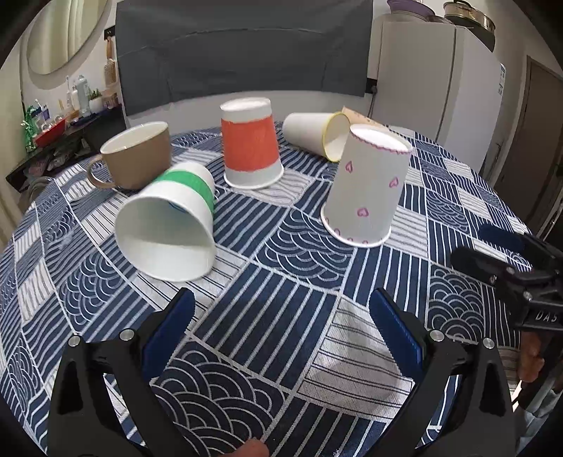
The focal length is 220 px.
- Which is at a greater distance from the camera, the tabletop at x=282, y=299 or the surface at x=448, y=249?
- The surface at x=448, y=249.
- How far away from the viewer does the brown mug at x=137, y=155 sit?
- About 20.1 centimeters.
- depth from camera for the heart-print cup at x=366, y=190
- About 15.3 centimeters.
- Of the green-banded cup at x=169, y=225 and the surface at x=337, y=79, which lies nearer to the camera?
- The green-banded cup at x=169, y=225.
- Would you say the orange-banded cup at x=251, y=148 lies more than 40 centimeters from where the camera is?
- No.
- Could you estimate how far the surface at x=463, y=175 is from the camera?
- About 34.1 centimeters.
